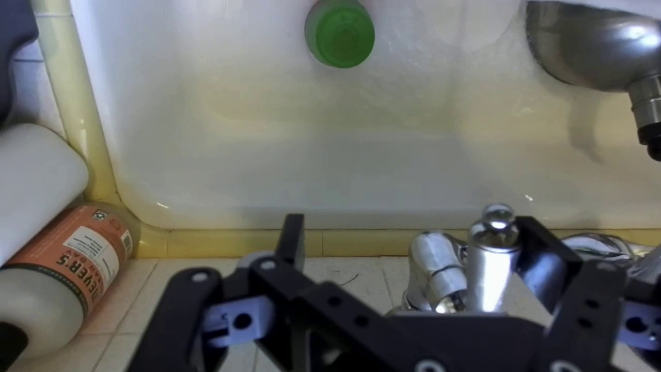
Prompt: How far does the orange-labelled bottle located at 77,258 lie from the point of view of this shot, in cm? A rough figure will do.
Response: 28 centimeters.

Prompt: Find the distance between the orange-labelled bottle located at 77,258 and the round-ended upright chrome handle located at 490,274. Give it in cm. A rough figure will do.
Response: 28 centimeters.

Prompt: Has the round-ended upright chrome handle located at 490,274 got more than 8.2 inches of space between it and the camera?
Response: No.

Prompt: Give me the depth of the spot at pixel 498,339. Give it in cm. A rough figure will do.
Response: 9 centimeters.

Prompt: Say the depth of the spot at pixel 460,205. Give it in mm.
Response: 409 millimeters.

